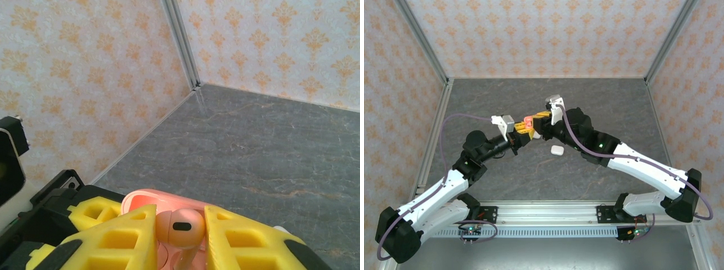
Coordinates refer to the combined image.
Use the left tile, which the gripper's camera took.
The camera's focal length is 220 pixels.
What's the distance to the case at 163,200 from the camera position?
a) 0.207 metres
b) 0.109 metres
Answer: b) 0.109 metres
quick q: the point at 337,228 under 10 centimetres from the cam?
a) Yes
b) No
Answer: b) No
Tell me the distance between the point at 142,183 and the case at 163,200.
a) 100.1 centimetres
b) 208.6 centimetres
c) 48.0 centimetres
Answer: c) 48.0 centimetres
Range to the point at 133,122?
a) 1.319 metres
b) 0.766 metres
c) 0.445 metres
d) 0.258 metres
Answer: b) 0.766 metres
